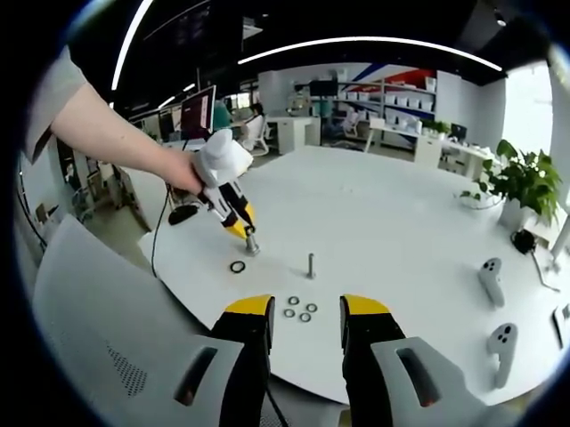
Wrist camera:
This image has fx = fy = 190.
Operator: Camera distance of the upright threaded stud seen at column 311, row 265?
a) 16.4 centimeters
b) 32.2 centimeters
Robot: b
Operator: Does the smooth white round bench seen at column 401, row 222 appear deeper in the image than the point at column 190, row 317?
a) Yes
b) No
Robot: a
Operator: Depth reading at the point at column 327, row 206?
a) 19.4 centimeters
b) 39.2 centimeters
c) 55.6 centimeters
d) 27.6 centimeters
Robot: c
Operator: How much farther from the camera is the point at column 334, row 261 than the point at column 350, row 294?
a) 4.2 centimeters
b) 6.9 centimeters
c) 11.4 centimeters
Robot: b
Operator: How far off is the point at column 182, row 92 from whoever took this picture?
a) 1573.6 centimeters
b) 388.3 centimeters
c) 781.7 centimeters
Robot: b
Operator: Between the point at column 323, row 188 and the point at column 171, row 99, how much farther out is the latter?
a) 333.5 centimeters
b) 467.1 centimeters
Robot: a
